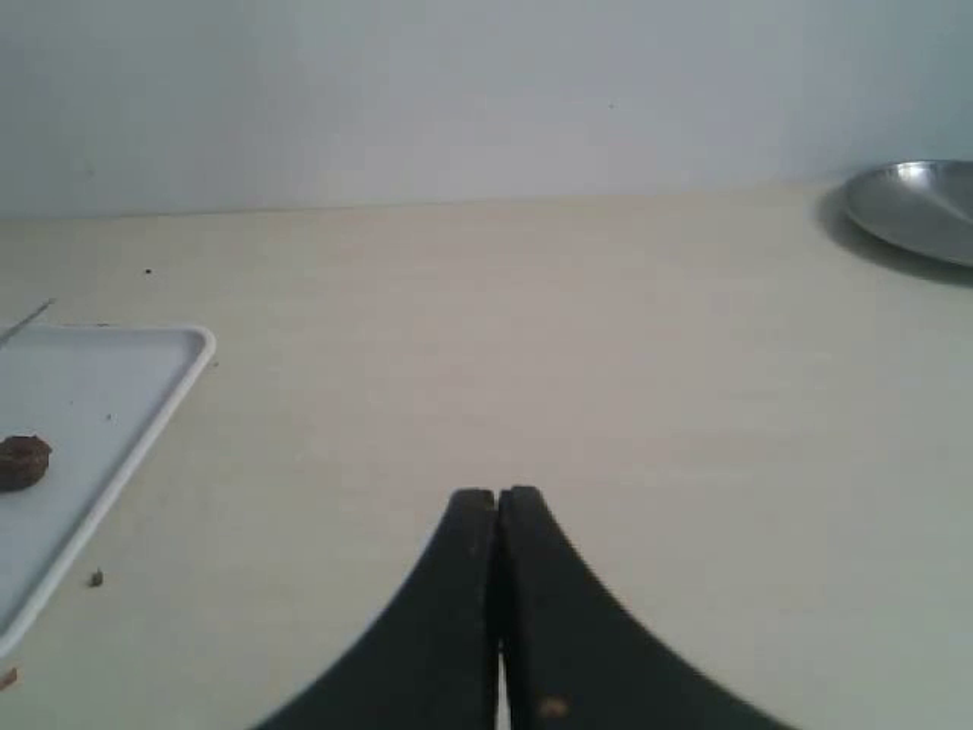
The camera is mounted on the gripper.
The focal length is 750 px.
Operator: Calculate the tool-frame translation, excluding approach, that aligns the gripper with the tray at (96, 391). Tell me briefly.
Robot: Shift 235 millimeters to the left and 120 millimeters down.
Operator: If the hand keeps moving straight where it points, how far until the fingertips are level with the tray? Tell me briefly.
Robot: I'd say 323 millimeters.
